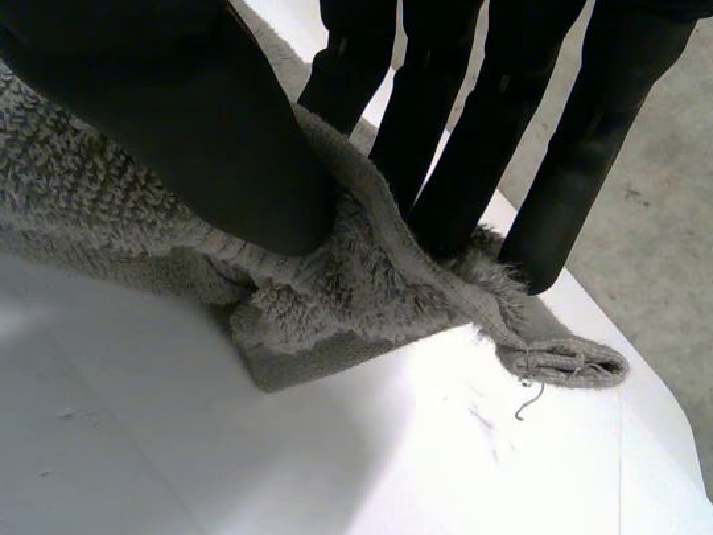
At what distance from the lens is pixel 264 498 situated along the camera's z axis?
164 mm

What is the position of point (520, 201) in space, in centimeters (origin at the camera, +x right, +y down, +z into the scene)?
(19.5, -7.8, 61.4)

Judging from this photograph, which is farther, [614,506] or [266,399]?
[614,506]

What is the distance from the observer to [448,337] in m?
0.306

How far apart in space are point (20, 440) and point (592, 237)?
0.585m

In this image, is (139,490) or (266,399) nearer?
(139,490)

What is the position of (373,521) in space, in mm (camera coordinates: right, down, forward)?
(6, 92, 186)

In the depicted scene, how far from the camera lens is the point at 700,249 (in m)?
0.544

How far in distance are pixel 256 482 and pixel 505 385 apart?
19.4 cm

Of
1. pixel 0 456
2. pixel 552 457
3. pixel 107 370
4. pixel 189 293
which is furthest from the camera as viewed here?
pixel 552 457

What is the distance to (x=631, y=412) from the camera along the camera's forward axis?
1.453 feet

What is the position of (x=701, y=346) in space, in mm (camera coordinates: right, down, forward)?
(388, 89, 569)

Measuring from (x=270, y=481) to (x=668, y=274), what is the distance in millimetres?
549

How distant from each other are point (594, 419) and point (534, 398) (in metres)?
0.084

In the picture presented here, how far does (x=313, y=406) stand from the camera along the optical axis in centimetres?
20.2

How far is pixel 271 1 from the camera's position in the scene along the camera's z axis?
1.535 ft

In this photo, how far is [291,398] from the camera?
0.197 m

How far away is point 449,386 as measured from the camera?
27.5cm

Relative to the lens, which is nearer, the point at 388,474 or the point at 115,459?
the point at 115,459

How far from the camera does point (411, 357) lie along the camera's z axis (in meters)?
0.268

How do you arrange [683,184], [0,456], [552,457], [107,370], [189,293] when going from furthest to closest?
1. [683,184]
2. [552,457]
3. [189,293]
4. [107,370]
5. [0,456]

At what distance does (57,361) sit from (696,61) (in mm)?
596

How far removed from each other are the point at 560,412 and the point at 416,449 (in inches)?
6.41
